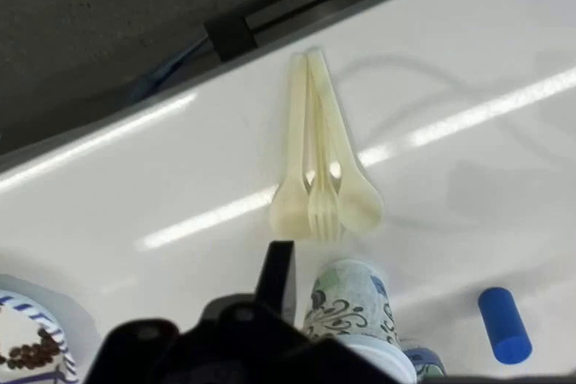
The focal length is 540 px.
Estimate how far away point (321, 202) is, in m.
0.409
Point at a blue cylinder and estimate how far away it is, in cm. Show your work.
Pixel: (509, 339)
Opposite edges: (492, 287), (517, 363)
Apparent size = sqrt((517 - 492)**2 + (363 - 287)**2) = 80 px
Physical size ~ 6.5 cm
Depth = focal length * physical size / apparent size = 540 * 6.5 / 80 = 43.9 cm
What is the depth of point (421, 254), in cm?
44.7
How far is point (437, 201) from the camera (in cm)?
42.4
